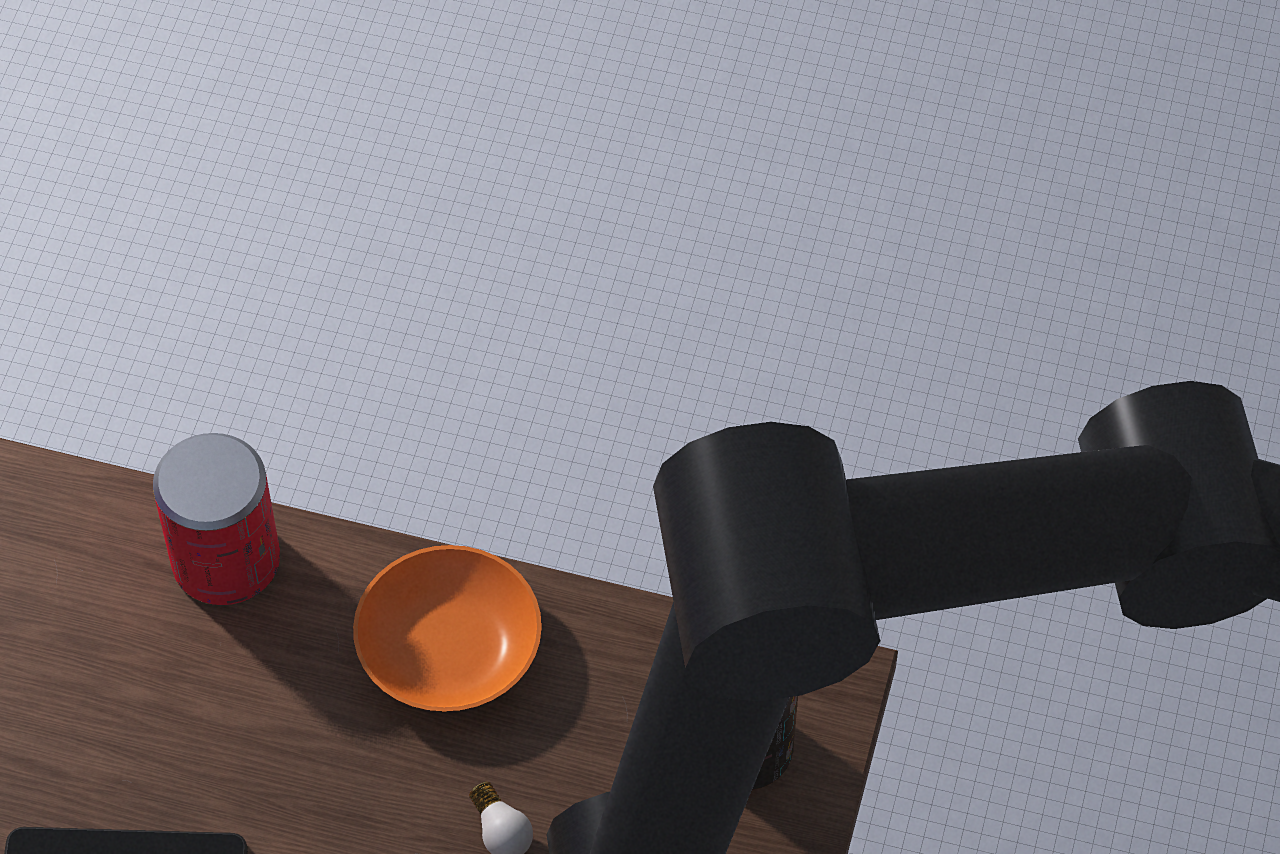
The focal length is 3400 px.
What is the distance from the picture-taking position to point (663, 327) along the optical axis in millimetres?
3395

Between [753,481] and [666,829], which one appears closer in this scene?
[753,481]

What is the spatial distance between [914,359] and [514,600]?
116.8 cm

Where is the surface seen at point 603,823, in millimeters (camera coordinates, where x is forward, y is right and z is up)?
(1990, -21, -232)

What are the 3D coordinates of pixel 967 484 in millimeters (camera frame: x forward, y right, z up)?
(1807, 174, -31)

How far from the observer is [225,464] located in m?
2.225

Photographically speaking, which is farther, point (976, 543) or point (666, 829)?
point (666, 829)

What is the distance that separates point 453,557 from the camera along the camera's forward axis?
7.509 ft

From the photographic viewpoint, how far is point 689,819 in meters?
1.901

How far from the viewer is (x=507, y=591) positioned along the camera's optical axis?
228.2 cm

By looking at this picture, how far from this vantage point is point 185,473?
222.1 cm

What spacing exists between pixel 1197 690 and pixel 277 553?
1.183 meters

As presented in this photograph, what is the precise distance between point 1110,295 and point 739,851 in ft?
4.412

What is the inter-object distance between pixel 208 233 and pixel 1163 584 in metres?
1.719

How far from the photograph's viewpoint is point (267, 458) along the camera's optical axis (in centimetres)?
331.5

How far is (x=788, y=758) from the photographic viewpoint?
2216 mm

